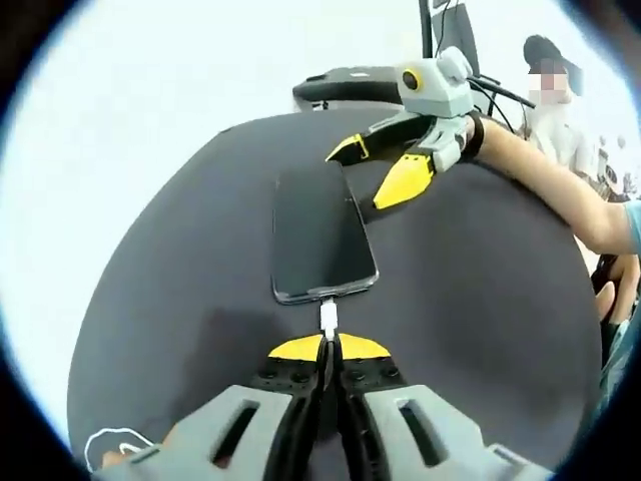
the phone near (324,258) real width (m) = 0.08
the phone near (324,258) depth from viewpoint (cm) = 16
